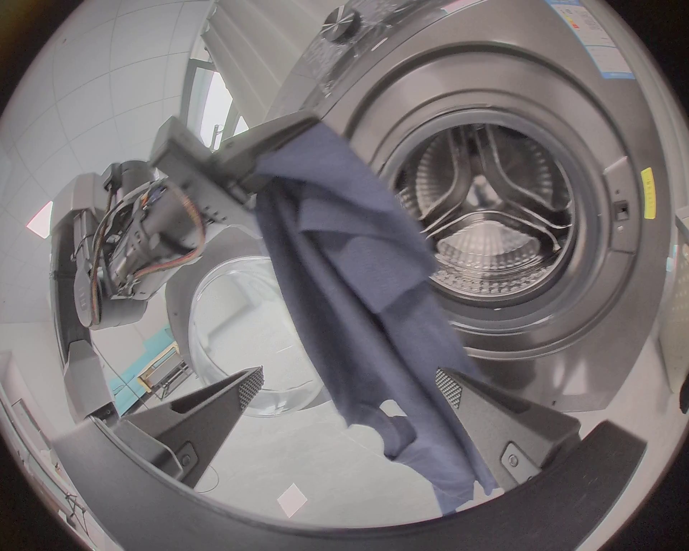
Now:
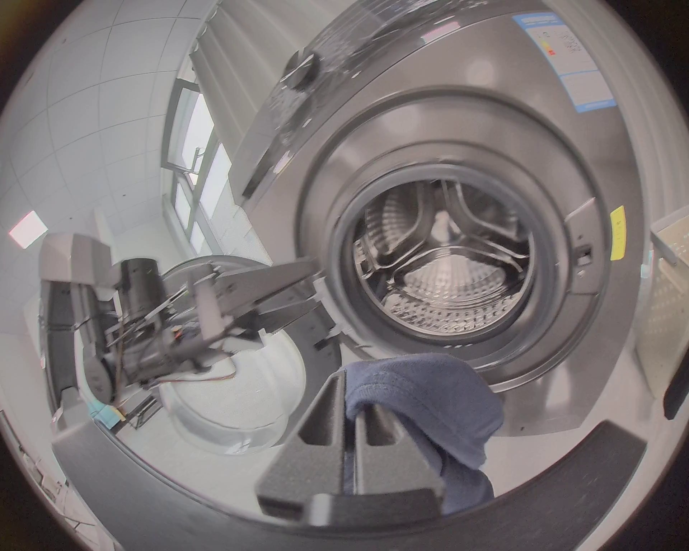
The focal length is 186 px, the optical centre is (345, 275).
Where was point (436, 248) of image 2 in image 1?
[471, 212]
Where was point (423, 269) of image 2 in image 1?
[457, 236]
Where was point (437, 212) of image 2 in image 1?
[473, 176]
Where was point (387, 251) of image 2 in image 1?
[420, 216]
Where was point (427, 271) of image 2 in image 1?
[461, 238]
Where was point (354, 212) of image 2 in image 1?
[399, 157]
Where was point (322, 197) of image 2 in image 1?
[364, 145]
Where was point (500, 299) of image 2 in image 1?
[534, 270]
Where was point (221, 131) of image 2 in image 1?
[241, 104]
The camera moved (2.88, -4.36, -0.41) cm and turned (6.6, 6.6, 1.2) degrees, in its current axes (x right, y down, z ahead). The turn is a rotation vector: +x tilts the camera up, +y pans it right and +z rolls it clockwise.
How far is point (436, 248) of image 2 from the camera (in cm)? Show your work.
Same point in image 1: (471, 212)
Lens distortion: too large to triangulate
Estimated depth ≈ 47.9 cm
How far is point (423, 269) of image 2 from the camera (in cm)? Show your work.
Same point in image 1: (457, 236)
Lens distortion: too large to triangulate
Estimated depth ≈ 53.5 cm
